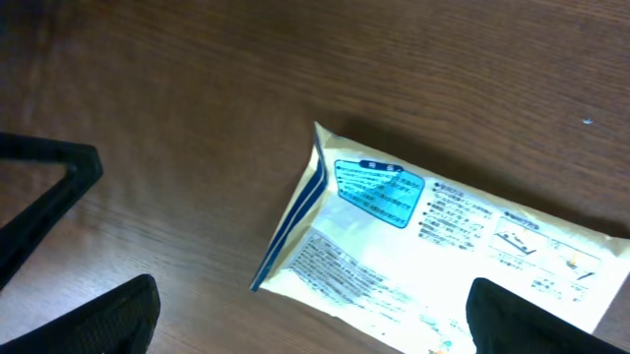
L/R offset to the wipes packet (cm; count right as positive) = 5.0
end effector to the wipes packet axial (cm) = 9.7
